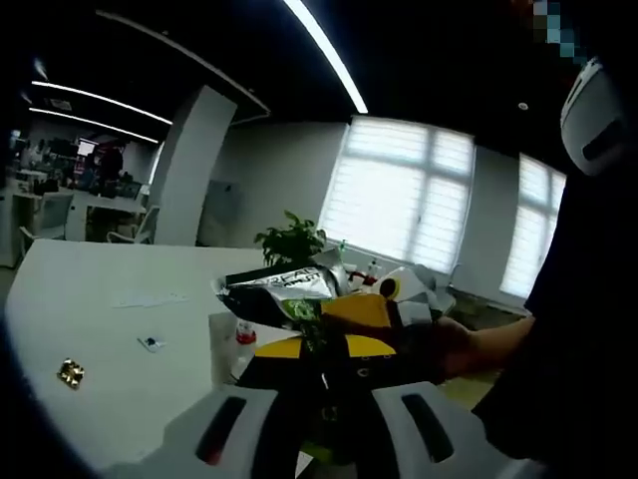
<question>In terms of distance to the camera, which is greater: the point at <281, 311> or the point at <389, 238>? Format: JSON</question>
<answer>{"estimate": "point at <389, 238>"}</answer>
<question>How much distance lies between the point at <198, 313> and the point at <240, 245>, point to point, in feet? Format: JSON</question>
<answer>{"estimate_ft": 9.1}</answer>
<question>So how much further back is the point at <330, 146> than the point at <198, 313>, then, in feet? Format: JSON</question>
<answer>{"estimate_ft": 7.2}</answer>
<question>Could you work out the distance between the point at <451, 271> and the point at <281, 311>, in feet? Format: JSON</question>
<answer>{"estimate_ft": 7.9}</answer>
